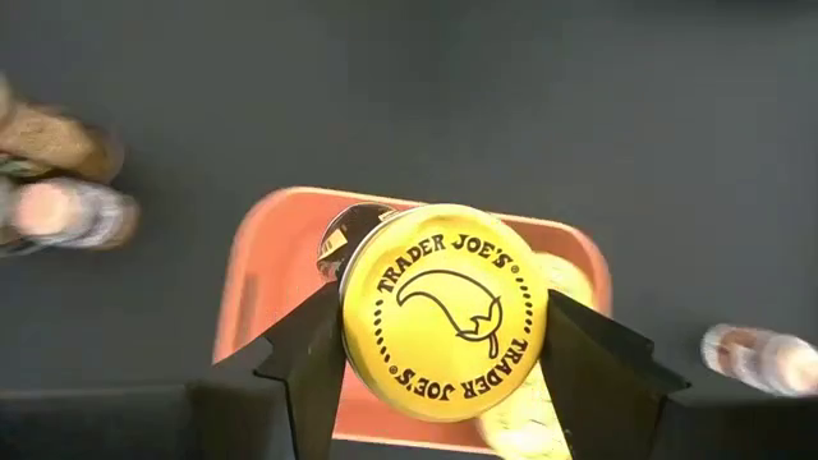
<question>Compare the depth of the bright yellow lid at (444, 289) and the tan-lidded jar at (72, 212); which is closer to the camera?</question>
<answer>The bright yellow lid</answer>
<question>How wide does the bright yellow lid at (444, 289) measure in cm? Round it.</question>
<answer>5 centimetres</answer>
